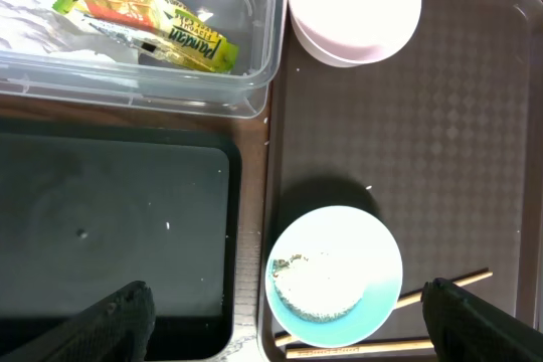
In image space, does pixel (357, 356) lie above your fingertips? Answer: no
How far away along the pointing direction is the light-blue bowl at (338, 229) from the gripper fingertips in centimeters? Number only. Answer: 18.5
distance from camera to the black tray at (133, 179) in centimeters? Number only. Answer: 29.1
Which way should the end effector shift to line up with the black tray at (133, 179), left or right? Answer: left
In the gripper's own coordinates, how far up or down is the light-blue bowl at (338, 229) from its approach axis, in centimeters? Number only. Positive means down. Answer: 10.4
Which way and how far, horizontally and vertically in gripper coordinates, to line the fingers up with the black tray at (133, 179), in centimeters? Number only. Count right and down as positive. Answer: -13.7, 5.5
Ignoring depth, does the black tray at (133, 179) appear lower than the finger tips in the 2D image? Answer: no
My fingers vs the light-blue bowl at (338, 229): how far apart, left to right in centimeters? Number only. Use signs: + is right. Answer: 4.9
